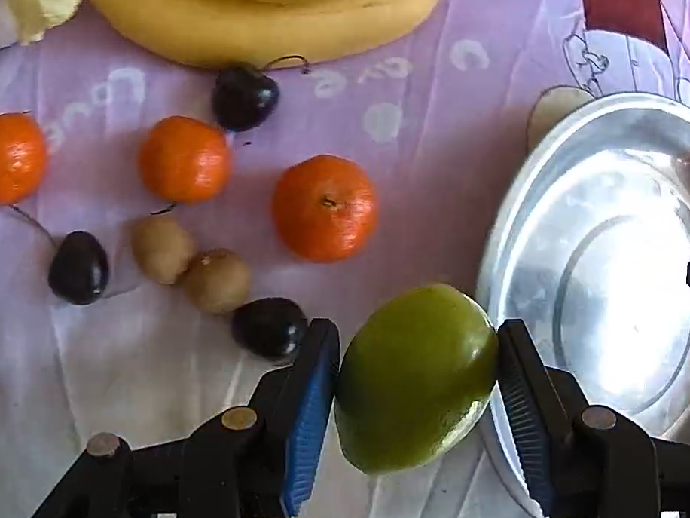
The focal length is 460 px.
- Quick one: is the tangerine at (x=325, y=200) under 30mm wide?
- no
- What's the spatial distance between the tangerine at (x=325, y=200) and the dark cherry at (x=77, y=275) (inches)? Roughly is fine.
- 4in
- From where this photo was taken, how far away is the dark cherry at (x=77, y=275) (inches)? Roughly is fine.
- 6in
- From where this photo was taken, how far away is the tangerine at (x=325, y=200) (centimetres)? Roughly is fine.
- 17cm
